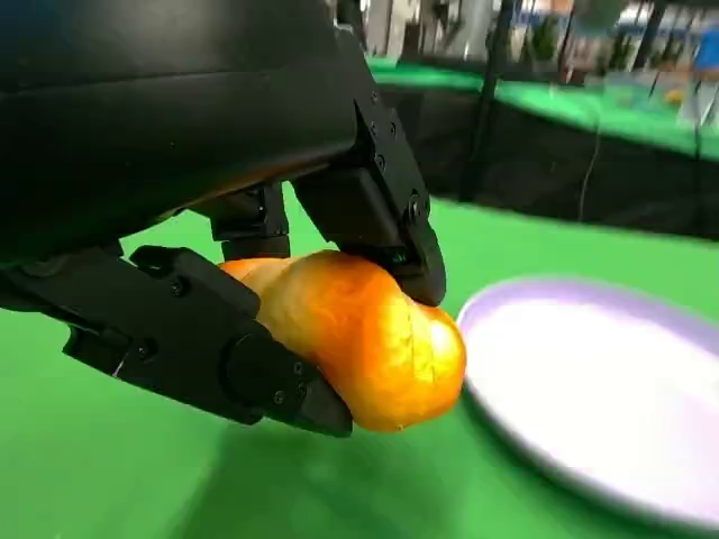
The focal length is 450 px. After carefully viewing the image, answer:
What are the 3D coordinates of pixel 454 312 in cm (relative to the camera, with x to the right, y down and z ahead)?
(6.7, 3.1, 33.4)

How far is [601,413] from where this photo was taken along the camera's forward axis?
247mm

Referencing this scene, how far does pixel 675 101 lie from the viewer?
1065 millimetres

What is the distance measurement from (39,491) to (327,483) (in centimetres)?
11.9

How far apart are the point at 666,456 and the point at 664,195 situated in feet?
2.70

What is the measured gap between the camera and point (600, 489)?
18.2 centimetres

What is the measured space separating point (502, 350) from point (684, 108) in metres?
0.85

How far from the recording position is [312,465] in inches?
8.03

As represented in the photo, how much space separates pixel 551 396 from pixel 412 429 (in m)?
0.09

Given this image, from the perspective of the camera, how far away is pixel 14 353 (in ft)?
0.83

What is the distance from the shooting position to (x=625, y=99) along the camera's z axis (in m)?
1.04

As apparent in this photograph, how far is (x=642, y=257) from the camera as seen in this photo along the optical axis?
0.46 meters

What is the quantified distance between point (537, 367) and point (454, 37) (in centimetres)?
154.7

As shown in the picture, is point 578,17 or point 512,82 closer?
point 512,82

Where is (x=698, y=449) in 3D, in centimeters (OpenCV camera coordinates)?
(17.4, 9.4, 22.8)

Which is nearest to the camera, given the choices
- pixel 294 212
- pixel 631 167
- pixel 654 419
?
pixel 654 419

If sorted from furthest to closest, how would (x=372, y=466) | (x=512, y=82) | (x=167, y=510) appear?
(x=512, y=82)
(x=372, y=466)
(x=167, y=510)

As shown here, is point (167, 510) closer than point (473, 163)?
Yes

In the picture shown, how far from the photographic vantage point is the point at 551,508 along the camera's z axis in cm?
19.4

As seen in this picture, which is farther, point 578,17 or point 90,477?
point 578,17

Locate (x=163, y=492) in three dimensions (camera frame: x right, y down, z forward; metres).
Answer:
(-0.086, 0.094, 0.186)

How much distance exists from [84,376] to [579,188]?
90.8 cm

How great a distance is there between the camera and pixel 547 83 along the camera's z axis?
3.477 feet
